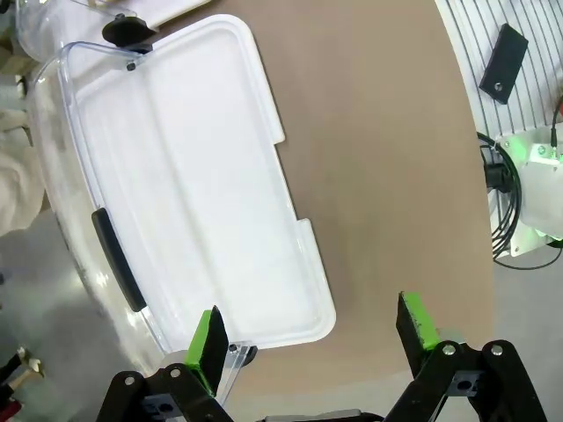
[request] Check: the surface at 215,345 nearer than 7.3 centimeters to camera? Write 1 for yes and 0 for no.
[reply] 0
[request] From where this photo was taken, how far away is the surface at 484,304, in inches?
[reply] 16.3 inches, roughly.
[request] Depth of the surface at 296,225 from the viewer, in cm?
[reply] I'd estimate 39.4 centimeters.
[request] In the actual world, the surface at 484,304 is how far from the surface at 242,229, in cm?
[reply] Somewhere around 38.9 centimeters.
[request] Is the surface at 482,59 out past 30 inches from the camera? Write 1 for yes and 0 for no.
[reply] 0
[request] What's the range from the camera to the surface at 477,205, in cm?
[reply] About 37.6 centimeters.
